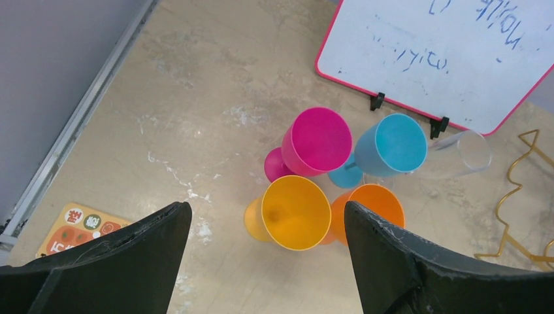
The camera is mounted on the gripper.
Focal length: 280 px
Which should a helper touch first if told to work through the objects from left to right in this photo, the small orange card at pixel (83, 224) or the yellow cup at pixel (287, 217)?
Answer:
The small orange card
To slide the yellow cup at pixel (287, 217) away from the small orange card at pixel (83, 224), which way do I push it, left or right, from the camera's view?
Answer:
Right
